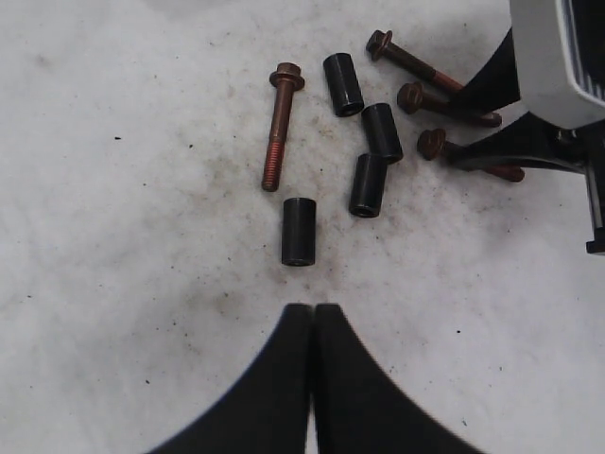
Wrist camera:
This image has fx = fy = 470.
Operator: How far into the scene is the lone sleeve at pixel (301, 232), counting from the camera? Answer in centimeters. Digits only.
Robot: 23.7
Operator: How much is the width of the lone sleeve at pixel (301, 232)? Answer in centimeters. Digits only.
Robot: 1.7
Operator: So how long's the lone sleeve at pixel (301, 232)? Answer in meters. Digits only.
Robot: 0.035
